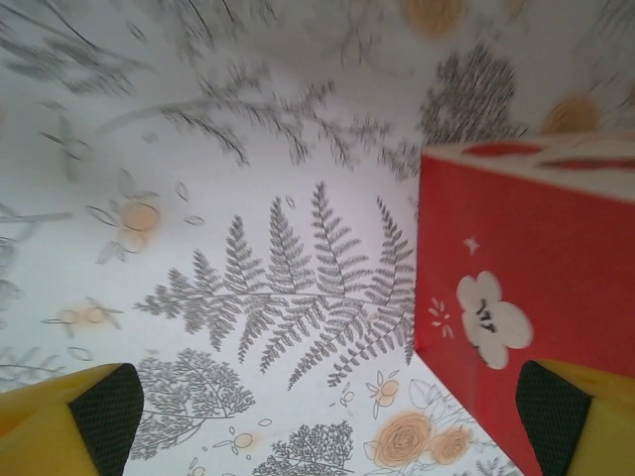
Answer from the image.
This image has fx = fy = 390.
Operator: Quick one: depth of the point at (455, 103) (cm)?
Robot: It's about 17.5 centimetres away.
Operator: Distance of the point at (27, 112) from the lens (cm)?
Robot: About 12.4 centimetres.
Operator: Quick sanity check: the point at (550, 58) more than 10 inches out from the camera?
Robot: No
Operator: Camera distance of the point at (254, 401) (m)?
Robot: It's about 0.187 metres away.
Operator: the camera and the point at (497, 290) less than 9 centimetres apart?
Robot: No
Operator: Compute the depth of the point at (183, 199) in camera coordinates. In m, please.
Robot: About 0.148 metres from the camera.
